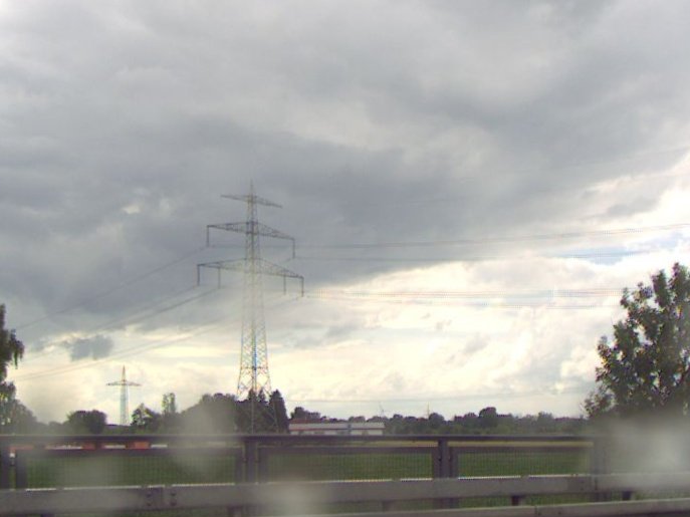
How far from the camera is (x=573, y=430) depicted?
9.94 metres

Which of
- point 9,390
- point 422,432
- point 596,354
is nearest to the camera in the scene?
point 422,432

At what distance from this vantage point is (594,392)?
42.4m

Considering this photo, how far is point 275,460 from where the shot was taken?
8238 mm

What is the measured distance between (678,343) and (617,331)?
362 cm

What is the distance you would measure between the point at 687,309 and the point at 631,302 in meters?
2.63

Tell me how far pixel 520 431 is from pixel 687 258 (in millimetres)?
32698

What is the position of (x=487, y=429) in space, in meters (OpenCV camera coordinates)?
(1.37, 1.58, 9.43)

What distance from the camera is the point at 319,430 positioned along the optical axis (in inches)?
330

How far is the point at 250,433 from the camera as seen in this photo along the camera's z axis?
805cm

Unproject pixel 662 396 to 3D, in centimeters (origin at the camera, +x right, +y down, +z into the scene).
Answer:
(1191, 504, 3744)

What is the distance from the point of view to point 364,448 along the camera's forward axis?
8.66 m

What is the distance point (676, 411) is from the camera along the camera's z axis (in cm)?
3983

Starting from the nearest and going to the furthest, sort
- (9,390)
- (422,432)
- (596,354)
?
(422,432)
(596,354)
(9,390)

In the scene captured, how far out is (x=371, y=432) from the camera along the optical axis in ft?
28.7

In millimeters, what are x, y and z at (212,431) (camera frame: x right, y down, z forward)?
(-1074, 1341, 7844)

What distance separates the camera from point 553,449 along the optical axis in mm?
9969

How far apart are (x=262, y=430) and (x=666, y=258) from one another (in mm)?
34723

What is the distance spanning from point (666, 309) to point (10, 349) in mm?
30206

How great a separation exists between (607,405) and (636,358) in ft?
12.1

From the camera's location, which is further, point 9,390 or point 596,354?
point 9,390

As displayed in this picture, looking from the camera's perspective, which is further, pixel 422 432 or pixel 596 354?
pixel 596 354
